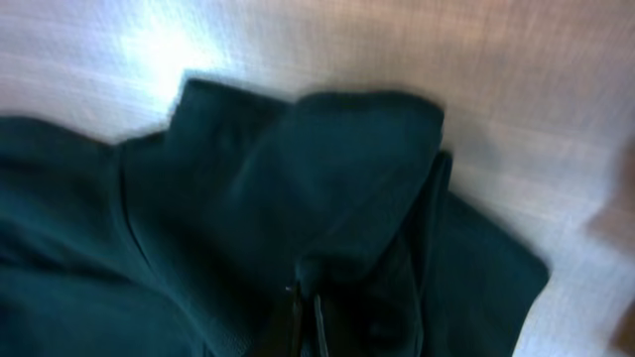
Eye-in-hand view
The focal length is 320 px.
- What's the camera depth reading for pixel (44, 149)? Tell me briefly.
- 215 mm from the camera.
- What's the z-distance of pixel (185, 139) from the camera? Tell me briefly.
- That's 189 mm.
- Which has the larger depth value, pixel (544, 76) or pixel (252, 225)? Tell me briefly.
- That would be pixel (252, 225).
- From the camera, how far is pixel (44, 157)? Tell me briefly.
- I'd estimate 216 mm.
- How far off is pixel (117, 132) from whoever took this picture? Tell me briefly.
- Somewhere near 202 mm.
